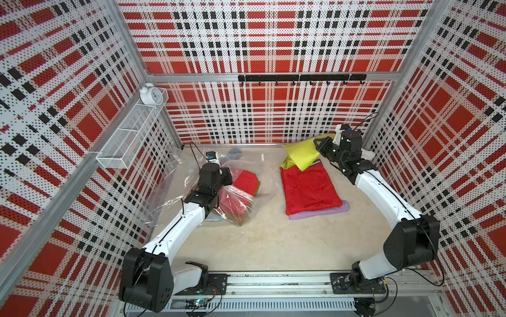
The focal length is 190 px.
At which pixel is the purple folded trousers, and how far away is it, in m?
(300, 215), 0.909 m
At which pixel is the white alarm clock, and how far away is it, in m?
(151, 95), 0.814 m
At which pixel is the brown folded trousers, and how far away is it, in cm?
(239, 220), 83.0 cm
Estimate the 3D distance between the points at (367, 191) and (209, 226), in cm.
67.6
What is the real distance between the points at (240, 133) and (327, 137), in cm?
64.5
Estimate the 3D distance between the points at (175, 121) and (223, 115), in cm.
28.8
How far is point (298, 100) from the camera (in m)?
1.053
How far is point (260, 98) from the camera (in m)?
1.034
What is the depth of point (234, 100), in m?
1.042
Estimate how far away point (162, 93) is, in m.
0.874
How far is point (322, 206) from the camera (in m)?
0.912
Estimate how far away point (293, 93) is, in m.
1.014
